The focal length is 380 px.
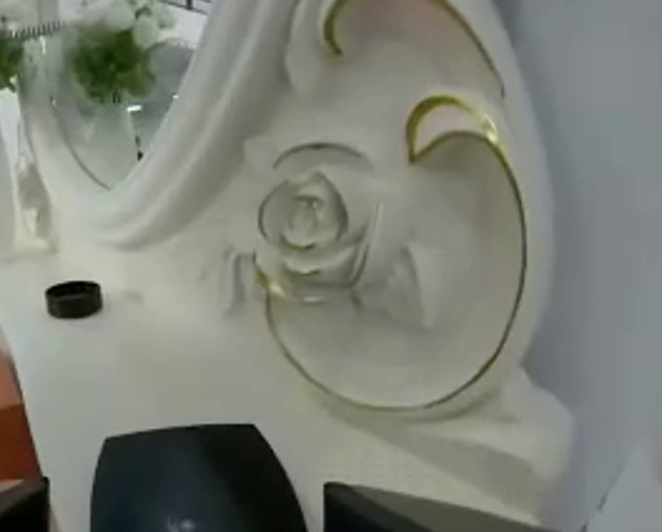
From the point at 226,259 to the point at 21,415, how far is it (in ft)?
0.518

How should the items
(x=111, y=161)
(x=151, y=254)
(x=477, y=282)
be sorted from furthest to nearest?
(x=111, y=161) > (x=151, y=254) > (x=477, y=282)

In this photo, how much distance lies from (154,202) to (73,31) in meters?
0.369

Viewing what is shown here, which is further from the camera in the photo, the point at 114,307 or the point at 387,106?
the point at 114,307

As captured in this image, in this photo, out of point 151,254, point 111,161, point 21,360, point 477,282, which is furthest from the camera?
point 111,161

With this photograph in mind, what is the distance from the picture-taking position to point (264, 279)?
0.176m

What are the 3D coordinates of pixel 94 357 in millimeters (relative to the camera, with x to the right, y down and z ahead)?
(-148, 59, 205)

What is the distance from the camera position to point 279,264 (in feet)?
0.535

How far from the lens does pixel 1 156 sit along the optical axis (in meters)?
0.337

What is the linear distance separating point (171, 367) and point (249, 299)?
0.065 meters

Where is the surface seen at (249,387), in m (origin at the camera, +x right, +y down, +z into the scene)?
(-0.042, 0.067, 0.200)

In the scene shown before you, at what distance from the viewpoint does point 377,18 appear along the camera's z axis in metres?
0.137

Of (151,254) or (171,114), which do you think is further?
(151,254)

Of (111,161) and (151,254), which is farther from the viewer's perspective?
(111,161)

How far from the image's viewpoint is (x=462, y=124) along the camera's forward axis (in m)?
0.132

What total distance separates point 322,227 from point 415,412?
0.276 ft

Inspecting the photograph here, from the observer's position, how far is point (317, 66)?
15.6cm

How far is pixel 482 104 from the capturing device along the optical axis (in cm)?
12.7

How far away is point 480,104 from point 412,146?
2.8 centimetres

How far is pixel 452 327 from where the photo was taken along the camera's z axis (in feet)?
0.473

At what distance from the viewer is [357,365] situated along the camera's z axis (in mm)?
170

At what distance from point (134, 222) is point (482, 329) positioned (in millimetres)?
230

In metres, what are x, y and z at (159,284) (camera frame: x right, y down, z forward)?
(-0.127, 0.013, 0.264)
